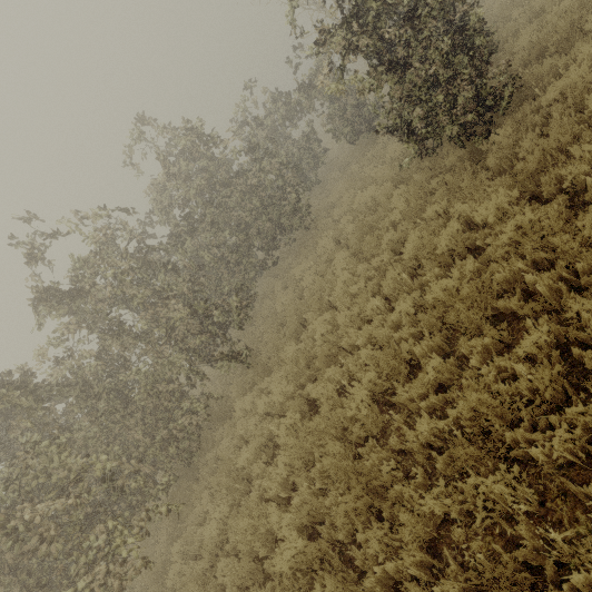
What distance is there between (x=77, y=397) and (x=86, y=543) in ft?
11.7

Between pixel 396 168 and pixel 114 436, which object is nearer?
pixel 114 436

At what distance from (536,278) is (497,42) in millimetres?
8384

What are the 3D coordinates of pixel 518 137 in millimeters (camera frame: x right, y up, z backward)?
(4094, 2900, -6741)

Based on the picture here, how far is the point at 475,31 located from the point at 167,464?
12.1m

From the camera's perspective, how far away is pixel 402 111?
8533 mm

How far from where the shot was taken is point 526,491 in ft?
10.9

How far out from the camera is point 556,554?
9.68 feet

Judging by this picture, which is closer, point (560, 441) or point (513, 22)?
point (560, 441)

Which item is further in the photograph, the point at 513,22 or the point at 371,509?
the point at 513,22

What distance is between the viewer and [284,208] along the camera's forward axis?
13.5m

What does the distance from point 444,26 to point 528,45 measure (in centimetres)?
193

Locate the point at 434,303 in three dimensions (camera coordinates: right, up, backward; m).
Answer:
(2.34, -0.14, -6.02)

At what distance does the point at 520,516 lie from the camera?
315cm

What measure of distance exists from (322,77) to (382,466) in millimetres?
7753

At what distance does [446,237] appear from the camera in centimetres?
633

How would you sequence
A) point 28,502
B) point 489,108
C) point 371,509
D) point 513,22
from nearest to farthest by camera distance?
1. point 371,509
2. point 28,502
3. point 489,108
4. point 513,22

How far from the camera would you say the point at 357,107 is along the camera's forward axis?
14.5 meters

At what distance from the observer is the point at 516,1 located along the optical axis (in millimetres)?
10637

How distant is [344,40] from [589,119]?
4.67 metres

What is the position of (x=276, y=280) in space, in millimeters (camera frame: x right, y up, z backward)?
(-759, 536, -13839)

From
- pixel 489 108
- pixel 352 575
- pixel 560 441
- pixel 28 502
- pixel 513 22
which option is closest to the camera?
pixel 560 441

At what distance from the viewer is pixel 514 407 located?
165 inches
